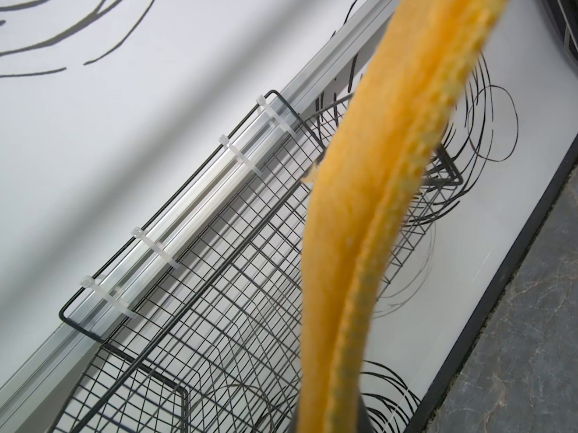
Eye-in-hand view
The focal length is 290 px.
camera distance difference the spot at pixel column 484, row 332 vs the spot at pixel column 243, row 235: 2.3 inches.
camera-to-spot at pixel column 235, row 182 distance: 11.5 inches.
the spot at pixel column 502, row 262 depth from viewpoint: 17.5 inches.
